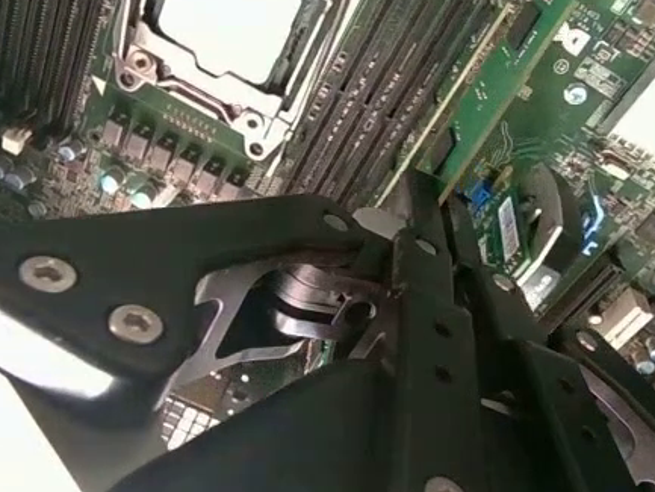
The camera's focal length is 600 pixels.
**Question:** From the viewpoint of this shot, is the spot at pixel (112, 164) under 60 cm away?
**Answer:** Yes.

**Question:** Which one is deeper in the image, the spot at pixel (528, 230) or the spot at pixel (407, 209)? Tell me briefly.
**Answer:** The spot at pixel (528, 230), I'd say.

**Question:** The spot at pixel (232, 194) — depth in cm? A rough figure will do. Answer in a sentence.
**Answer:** The spot at pixel (232, 194) sits about 25 cm away.

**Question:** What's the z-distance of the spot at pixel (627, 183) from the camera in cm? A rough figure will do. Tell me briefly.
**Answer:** Somewhere near 22 cm.

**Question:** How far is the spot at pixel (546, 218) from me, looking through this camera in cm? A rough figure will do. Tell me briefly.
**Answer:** Somewhere near 18 cm.

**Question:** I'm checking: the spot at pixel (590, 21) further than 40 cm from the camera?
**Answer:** No.

